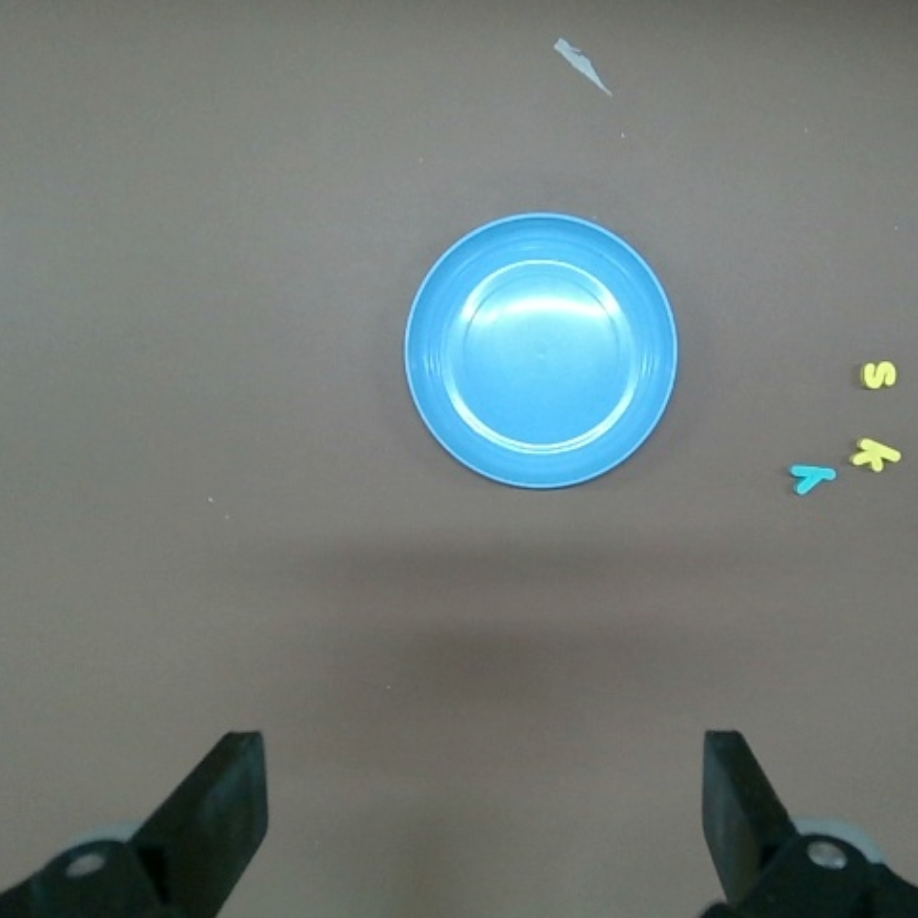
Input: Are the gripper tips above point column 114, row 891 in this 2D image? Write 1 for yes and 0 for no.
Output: 1.
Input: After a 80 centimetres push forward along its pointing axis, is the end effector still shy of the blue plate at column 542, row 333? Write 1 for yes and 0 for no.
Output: 0
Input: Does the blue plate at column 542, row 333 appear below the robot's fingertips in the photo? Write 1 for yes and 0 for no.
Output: 0.
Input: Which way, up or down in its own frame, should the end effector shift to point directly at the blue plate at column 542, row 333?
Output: For pointing at the blue plate at column 542, row 333, the required vertical shift in the gripper's frame is up.
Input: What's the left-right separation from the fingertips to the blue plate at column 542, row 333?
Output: 1.6 centimetres to the right to line up with the blue plate at column 542, row 333.
